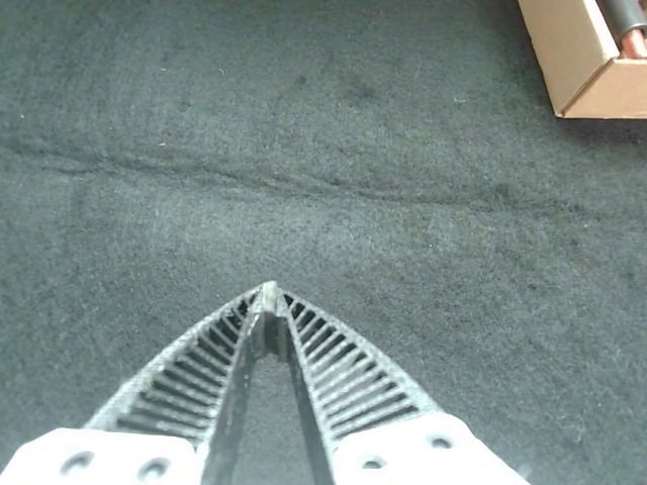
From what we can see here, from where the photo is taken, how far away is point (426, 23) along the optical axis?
0.24 m

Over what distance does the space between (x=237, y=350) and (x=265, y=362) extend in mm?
66

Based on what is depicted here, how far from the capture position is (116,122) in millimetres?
197

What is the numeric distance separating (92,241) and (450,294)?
140 millimetres

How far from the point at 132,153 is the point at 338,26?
118 millimetres

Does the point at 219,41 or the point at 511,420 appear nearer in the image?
the point at 511,420

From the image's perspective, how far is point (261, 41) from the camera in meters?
0.22

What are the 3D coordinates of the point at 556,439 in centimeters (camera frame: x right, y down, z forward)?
(8.8, 7.3, 16.7)

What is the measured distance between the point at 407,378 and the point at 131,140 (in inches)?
6.14

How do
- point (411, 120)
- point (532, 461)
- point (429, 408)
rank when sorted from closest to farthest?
point (429, 408) < point (532, 461) < point (411, 120)

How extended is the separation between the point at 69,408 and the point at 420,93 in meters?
0.19

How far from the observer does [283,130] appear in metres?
0.20

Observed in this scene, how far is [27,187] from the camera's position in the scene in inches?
7.12

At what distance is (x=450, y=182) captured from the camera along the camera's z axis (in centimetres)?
20.2

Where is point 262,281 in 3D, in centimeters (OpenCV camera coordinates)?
(-2.0, 1.7, 17.6)

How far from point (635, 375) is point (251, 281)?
0.505 ft

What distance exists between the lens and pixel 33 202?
0.586ft

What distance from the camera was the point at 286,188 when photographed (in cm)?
19.2

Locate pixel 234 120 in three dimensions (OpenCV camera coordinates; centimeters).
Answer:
(-3.5, -5.1, 20.3)

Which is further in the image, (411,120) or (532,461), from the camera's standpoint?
(411,120)

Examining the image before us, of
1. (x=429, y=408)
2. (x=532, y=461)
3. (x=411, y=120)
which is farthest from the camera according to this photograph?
(x=411, y=120)

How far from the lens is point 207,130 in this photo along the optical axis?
0.656 ft
